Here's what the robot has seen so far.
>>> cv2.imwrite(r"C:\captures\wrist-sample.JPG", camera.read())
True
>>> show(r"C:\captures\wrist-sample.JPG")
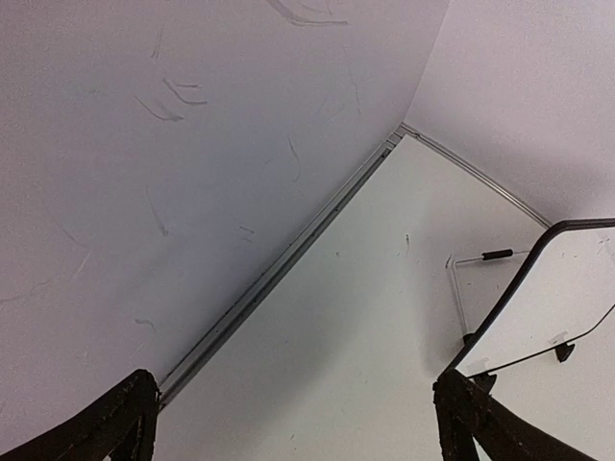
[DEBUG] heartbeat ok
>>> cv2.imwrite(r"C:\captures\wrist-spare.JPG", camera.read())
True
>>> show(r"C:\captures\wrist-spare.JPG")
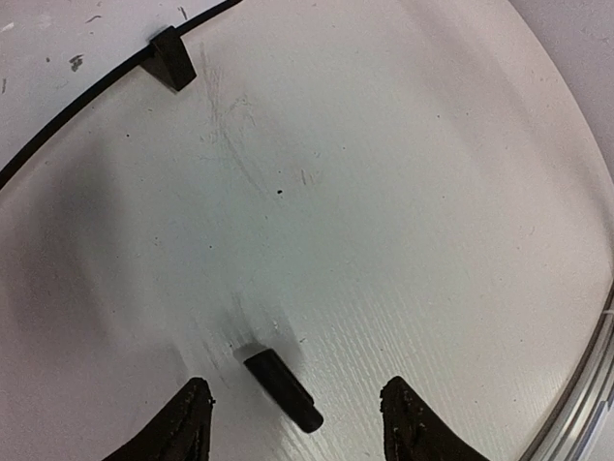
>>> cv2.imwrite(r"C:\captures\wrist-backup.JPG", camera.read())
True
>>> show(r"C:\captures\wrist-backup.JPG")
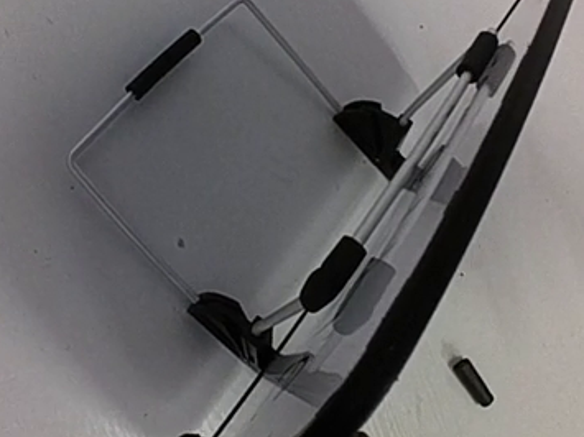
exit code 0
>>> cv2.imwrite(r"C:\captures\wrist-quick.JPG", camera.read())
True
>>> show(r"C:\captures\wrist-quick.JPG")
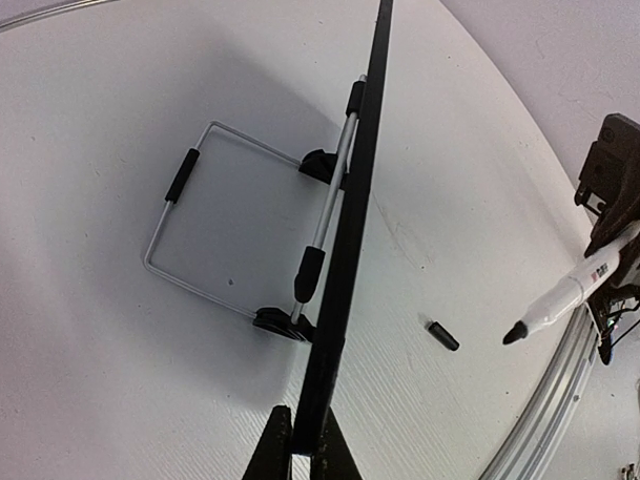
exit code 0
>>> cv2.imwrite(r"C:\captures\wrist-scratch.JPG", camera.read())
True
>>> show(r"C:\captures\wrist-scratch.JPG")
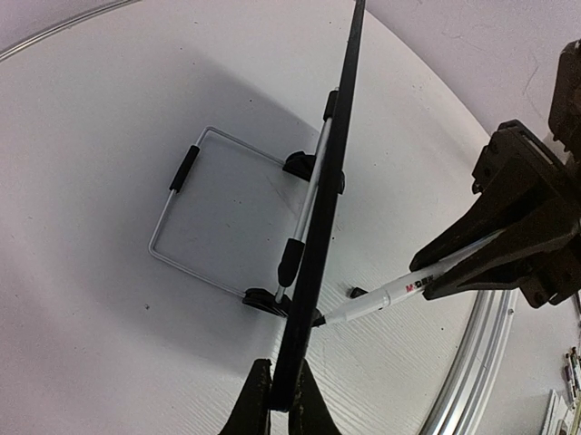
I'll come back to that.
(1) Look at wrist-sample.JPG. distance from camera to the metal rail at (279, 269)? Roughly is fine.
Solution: Roughly 15 inches
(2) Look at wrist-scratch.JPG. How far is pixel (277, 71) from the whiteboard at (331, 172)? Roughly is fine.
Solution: Roughly 15 inches
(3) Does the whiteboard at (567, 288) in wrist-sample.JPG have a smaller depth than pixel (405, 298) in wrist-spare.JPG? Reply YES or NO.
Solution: NO
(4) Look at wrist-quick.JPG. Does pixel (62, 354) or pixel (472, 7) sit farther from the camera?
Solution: Pixel (472, 7)
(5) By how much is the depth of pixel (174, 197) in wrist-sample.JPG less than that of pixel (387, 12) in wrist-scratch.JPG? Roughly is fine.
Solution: 18 inches
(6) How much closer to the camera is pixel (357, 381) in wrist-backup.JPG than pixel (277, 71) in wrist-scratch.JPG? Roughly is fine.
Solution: 14 inches
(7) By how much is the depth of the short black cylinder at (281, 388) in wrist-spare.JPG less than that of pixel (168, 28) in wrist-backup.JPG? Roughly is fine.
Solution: 7 inches
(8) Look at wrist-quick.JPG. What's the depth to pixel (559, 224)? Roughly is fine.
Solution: Roughly 23 inches
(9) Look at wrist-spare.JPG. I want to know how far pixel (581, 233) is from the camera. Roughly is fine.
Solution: Roughly 11 inches
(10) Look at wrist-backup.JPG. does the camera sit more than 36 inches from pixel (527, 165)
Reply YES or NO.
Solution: NO
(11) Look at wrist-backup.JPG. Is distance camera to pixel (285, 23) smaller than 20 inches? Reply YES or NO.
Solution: YES
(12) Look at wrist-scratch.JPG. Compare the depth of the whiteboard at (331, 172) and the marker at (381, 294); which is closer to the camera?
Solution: The whiteboard
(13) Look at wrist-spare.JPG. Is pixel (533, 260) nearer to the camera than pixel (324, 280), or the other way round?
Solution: Pixel (324, 280)
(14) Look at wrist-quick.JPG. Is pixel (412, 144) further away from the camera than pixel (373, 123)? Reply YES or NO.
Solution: YES
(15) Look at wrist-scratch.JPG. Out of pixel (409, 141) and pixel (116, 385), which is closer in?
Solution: Pixel (116, 385)
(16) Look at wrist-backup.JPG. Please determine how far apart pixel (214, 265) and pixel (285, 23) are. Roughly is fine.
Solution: Roughly 7 inches
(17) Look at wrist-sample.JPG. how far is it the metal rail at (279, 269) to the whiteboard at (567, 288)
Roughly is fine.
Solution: Roughly 12 inches
